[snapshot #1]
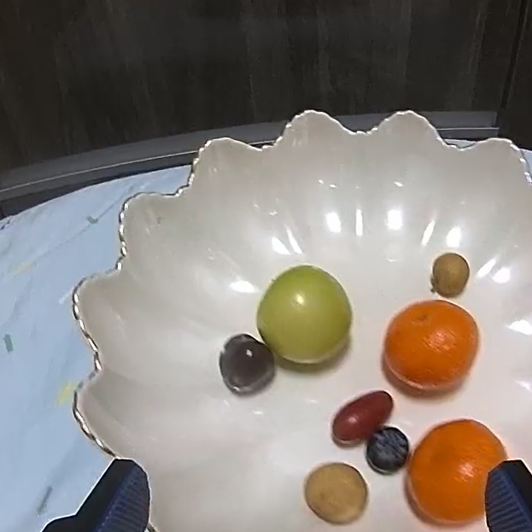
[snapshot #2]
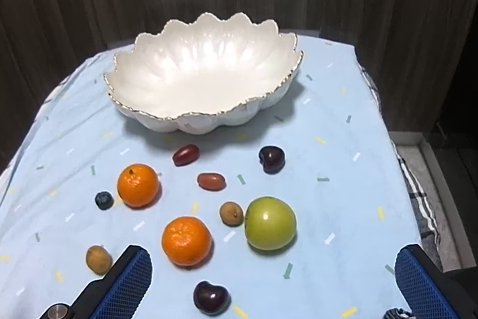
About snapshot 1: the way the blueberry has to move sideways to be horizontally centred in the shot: left.
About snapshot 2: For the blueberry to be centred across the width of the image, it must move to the right.
